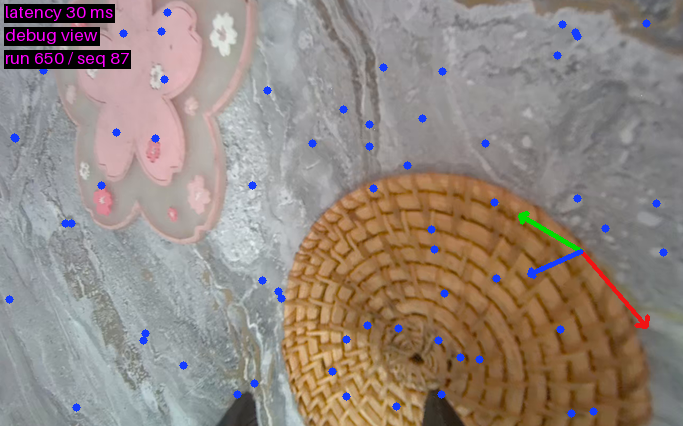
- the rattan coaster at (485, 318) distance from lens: 0.099 m.
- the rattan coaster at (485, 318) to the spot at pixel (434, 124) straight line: 0.054 m.
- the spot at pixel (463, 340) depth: 0.103 m.
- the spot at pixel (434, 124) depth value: 0.106 m.
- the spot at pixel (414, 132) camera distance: 0.109 m.
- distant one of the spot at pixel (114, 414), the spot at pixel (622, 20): The spot at pixel (114, 414).
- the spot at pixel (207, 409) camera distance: 0.172 m.
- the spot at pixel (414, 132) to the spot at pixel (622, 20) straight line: 0.053 m.
